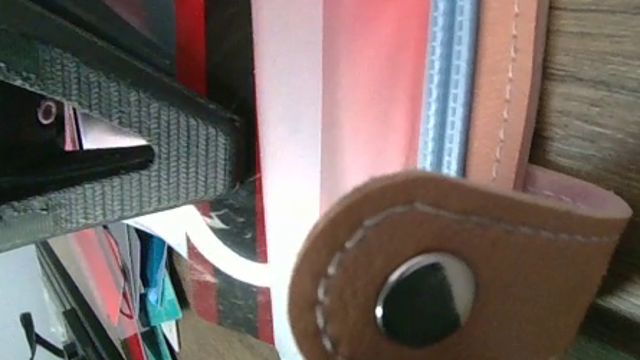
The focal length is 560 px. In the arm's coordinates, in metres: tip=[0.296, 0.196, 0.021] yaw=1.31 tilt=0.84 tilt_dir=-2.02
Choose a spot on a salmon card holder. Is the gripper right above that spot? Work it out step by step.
Salmon card holder: pixel (509, 244)
Where the gripper would land: (451, 288)
Error right in the image: about 0.026 m
Error up in the image: about 0.029 m
Image right, in the arm's axes = (cos(yaw), sin(yaw)) = (cos(1.31), sin(1.31)) = (0.258, 0.966)
Image up, in the arm's axes = (-sin(yaw), cos(yaw)) = (-0.966, 0.258)
Move = error right * image right + error up * image up = 0.026 * (0.258, 0.966) + 0.029 * (-0.966, 0.258) = (-0.021, 0.033) m
Target = tip + move = (0.296, 0.196) + (-0.021, 0.033) = (0.275, 0.229) m
Length of the move = sqrt((-0.021)^2 + 0.033^2) = 0.039 m
Lined up (within 0.02 m)? 0.039 >= 0.02, so no
